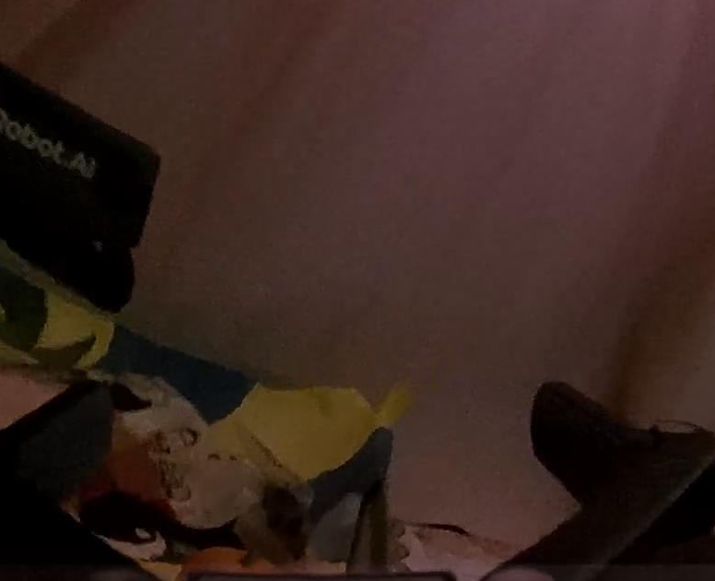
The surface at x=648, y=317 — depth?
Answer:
Around 20.4 inches.
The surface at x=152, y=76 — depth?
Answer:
Around 17.1 inches.
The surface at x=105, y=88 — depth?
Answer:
Around 17.1 inches.
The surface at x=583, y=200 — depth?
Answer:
Around 18.8 inches.
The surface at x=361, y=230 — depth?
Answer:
Around 17.6 inches.
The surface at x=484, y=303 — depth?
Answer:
Around 19.0 inches.
